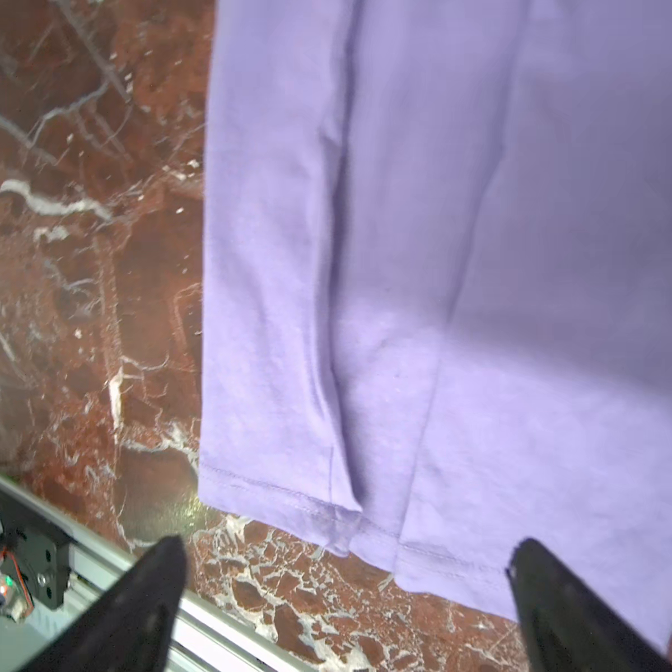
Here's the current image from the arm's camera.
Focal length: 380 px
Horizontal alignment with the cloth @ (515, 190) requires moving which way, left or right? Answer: Pretty sure it's right.
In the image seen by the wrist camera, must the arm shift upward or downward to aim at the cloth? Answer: Should be up.
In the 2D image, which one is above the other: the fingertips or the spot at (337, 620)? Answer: In the 2D image, the fingertips are above the spot at (337, 620).
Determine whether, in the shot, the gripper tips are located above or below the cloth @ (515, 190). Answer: The gripper tips appear below the cloth @ (515, 190) in the shot.
